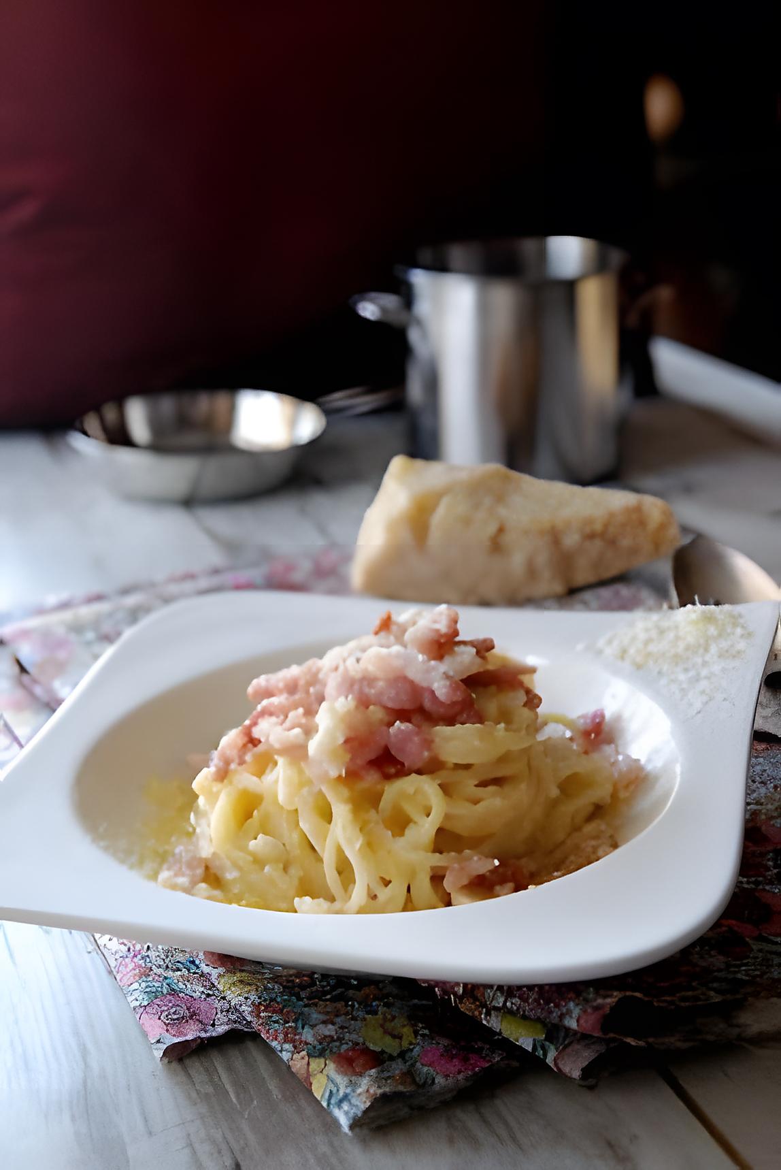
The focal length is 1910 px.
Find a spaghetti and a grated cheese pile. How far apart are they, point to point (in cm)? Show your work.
Spaghetti: at (398, 782), depth ≈ 53.9 cm
Grated cheese pile: at (683, 648), depth ≈ 58.1 cm
Difference across the image ≈ 9.4 cm
Depth difference = 58.1 − 53.9 = 4.2 cm
Distance = √(difference across the image² + depth difference²) = √(9.4² + 4.2²) = 10.3 cm
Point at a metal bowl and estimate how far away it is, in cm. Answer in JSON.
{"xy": [196, 441], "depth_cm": 96.6}
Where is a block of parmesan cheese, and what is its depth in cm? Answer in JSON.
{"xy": [499, 535], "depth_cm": 78.0}
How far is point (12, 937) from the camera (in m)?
0.564
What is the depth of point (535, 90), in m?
1.114
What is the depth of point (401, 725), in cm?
53.6
